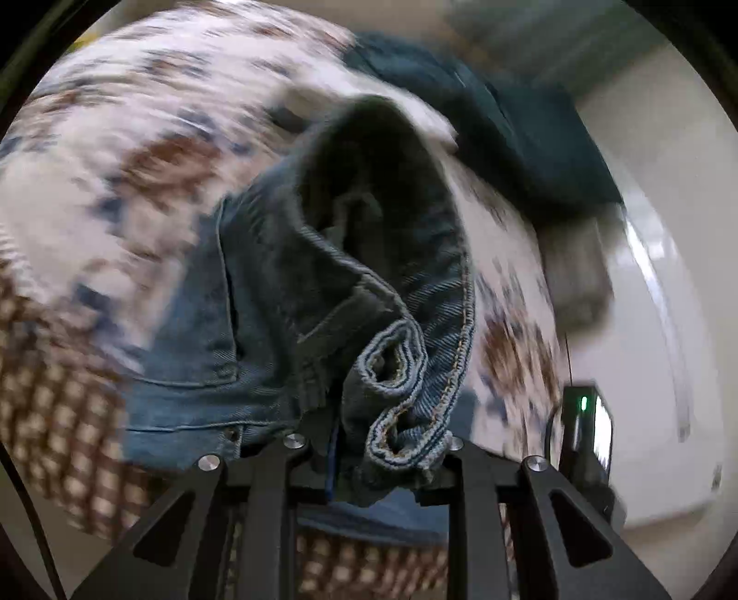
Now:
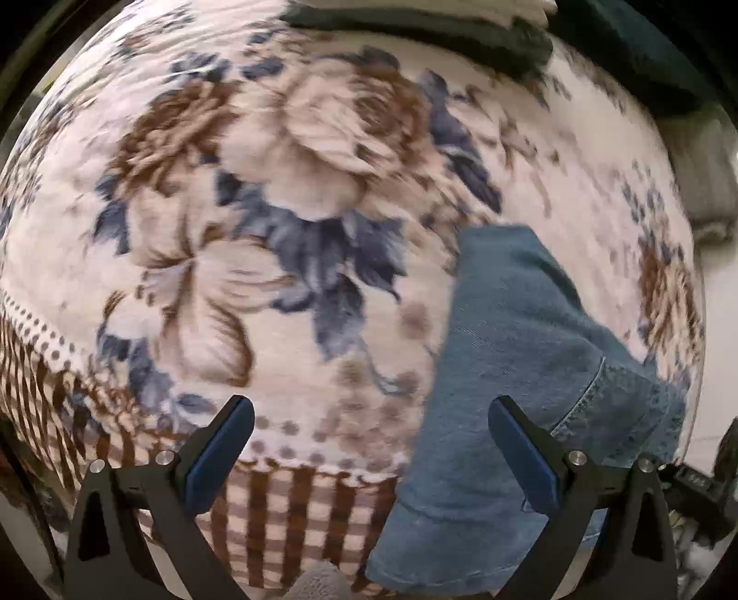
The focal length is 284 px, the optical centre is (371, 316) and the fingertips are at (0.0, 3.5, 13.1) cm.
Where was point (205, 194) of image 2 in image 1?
[183, 220]
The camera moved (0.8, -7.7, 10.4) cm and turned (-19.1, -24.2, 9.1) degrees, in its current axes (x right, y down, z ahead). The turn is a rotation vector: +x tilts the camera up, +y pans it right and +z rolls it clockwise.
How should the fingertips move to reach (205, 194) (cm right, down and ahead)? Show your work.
In image 1: (183, 220)
Lens distortion: too large to triangulate
Depth: about 17.1 cm
Right of the camera: about -12.5 cm
Down from the camera: about -9.1 cm
From the fingertips = (right, down, depth) - fingertips = (-12.5, -9.1, 17.1) - (0.0, 3.5, 13.1) = (-12.5, -12.6, 4.0) cm
Would the fingertips close on that exact spot? no
